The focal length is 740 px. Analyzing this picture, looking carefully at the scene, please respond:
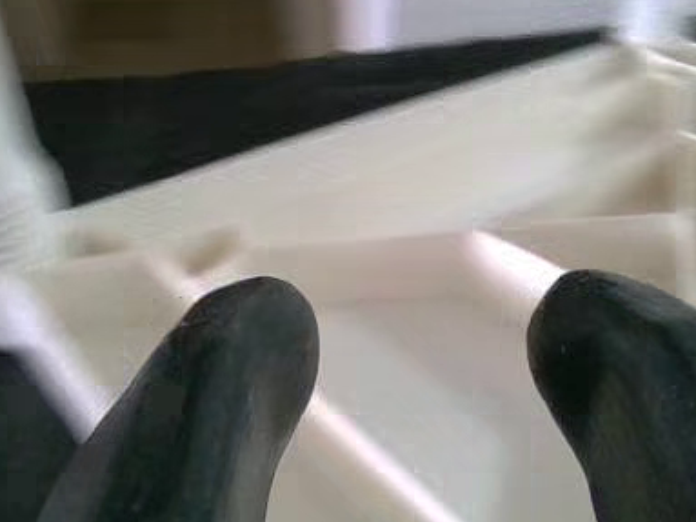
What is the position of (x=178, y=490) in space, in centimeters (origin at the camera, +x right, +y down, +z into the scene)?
(-1.4, 1.8, 6.0)

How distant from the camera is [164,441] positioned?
0.207ft

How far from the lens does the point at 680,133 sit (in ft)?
1.305

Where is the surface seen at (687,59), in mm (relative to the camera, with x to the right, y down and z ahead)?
(221, -131, 477)

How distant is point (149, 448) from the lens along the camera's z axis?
6.3 centimetres

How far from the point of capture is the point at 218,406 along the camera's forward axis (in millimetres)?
67

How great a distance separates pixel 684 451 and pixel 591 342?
19 mm

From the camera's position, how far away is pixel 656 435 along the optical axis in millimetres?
67

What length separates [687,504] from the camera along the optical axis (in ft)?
0.202

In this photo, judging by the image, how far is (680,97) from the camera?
443 mm

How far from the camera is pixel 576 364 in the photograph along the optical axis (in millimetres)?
84

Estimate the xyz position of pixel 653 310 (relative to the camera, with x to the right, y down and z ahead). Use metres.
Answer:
(0.032, 0.005, 0.077)

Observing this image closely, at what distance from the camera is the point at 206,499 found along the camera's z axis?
0.200ft
